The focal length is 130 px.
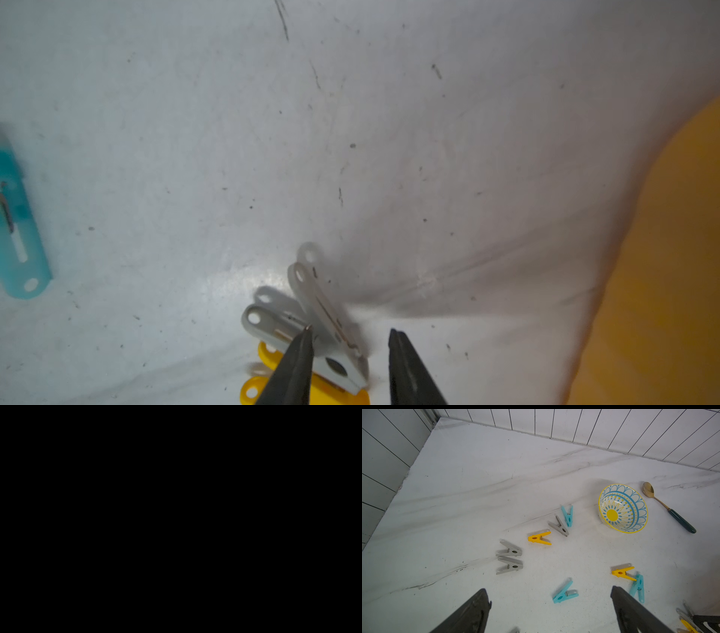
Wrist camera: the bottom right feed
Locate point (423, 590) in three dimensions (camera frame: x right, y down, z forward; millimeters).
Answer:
(-242, 128, 248)

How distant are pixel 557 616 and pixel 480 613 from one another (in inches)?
8.82

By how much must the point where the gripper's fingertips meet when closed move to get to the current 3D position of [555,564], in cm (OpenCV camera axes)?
(2.1, 4.3, 19.5)

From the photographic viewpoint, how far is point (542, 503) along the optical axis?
33.7 centimetres

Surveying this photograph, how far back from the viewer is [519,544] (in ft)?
0.971

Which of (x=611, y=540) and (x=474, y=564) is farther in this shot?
(x=611, y=540)

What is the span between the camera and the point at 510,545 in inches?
11.54

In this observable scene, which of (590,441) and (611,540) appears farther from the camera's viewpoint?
(590,441)

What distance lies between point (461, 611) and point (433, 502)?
0.341m

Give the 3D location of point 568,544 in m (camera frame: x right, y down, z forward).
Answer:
(0.054, 0.054, 0.308)

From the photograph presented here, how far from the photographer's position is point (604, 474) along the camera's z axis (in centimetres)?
39.3

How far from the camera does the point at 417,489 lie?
0.313m

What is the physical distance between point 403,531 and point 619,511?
0.522 metres

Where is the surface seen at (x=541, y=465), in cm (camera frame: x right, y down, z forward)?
(-1.4, -15.8, 37.9)

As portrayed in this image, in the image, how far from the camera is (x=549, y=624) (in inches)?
9.93

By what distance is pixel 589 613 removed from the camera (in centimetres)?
26.6

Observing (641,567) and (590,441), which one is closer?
(641,567)

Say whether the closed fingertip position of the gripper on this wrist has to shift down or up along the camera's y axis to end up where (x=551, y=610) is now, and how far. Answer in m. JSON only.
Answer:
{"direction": "down", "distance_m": 0.122}

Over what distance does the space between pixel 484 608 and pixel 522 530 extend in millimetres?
220

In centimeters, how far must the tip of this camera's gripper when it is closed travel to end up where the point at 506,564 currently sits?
20.8

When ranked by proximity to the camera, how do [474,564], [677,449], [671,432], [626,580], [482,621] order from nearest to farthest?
1. [482,621]
2. [474,564]
3. [626,580]
4. [671,432]
5. [677,449]

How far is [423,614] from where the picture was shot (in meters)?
0.236

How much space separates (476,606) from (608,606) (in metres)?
0.292

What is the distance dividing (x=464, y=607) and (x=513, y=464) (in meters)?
0.364

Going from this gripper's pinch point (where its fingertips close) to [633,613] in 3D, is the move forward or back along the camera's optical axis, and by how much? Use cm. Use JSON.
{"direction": "back", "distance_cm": 2.5}

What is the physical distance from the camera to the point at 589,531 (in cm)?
32.6

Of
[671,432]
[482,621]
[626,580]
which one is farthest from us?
[671,432]
